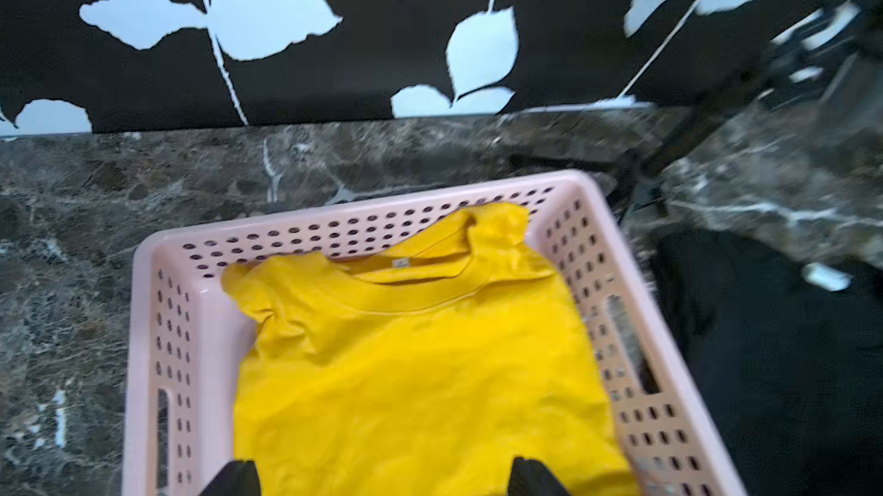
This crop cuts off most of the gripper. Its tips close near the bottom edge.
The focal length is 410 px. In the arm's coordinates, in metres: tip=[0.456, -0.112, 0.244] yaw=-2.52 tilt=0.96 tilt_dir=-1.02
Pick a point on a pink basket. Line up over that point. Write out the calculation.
Pink basket: pixel (145, 334)
Spot straight below the gripper: (355, 478)
Gap right in the picture ≈ -0.130 m
Gap up in the picture ≈ 0.072 m
Picture right, in the arm's axes = (cos(yaw), sin(yaw)) = (cos(-2.52), sin(-2.52)) = (-0.813, -0.582)
Picture up, in the arm's axes = (-sin(yaw), cos(yaw)) = (0.582, -0.813)
Move = gap right × picture right + gap up × picture up = -0.130 × (-0.813, -0.582) + 0.072 × (0.582, -0.813) = (0.148, 0.017) m
Goal = tip + move = (0.456, -0.112) + (0.148, 0.017) = (0.604, -0.095) m
Length of the move = √(0.148² + 0.017²) = 0.149 m
Lined up before moving (within 0.02 m)? 0.149 ≥ 0.02, so no
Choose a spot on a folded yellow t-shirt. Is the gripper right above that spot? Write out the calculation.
Folded yellow t-shirt: pixel (409, 385)
Spot straight below the gripper: (355, 478)
Gap right in the picture ≈ 0.040 m
Gap up in the picture ≈ 0.059 m
Picture right, in the arm's axes = (cos(yaw), sin(yaw)) = (cos(-2.52), sin(-2.52)) = (-0.813, -0.582)
Picture up, in the arm's axes = (-sin(yaw), cos(yaw)) = (0.582, -0.813)
Move = gap right × picture right + gap up × picture up = 0.040 × (-0.813, -0.582) + 0.059 × (0.582, -0.813) = (0.002, -0.071) m
Goal = tip + move = (0.456, -0.112) + (0.002, -0.071) = (0.458, -0.183) m
Length of the move = √(0.002² + (-0.071)²) = 0.071 m
Lined up (within 0.02 m)? 0.071 ≥ 0.02, so no
